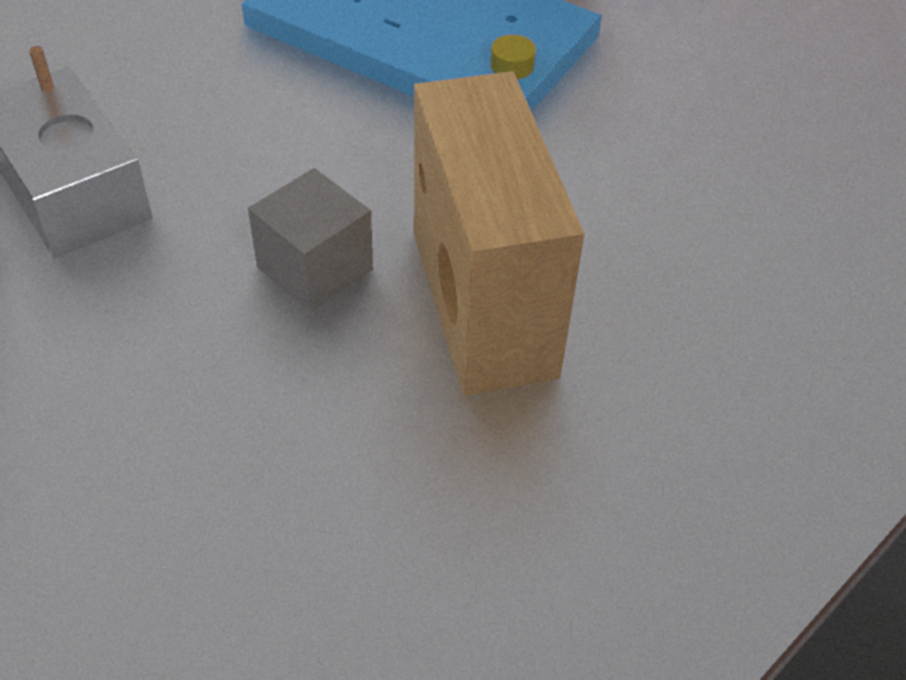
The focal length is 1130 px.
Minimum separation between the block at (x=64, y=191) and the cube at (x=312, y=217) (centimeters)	7.2
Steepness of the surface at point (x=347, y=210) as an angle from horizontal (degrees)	0
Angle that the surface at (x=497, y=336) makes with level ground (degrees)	90
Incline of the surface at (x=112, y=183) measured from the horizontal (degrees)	90
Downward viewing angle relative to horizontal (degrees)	51
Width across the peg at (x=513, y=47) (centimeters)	2.8
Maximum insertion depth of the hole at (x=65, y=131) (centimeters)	0.4
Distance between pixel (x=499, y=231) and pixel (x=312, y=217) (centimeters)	12.7
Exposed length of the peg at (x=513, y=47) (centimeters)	1.4
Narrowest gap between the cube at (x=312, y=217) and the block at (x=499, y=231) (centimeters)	2.7
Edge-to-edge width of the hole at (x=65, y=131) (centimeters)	2.9
